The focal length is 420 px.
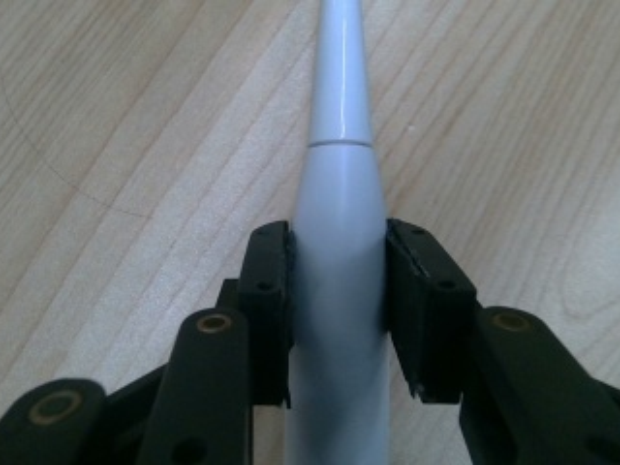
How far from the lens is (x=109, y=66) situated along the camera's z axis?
0.11 m

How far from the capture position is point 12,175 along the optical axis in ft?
0.36

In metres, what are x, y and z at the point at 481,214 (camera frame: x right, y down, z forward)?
(0.047, -0.005, 0.118)

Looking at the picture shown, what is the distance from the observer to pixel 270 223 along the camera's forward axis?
11.2cm

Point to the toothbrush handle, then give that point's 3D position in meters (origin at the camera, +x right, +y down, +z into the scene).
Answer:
[338, 291], at (0.006, 0.013, 0.090)

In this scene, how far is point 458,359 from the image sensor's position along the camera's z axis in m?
0.08

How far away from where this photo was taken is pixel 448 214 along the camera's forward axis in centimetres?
11.8

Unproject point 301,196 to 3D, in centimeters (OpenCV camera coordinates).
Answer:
(-0.2, -0.8, 9.4)

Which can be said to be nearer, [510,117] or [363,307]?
[363,307]

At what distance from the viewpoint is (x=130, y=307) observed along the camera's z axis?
0.370 ft

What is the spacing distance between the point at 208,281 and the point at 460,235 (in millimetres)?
70

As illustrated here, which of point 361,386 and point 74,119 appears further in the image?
point 74,119

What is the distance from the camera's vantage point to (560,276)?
12.0cm

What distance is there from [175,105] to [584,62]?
0.11 metres

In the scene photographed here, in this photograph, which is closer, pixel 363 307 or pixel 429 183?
pixel 363 307

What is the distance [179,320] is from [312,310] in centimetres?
4.4

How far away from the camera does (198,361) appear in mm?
61

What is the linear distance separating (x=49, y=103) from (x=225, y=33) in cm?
5.2
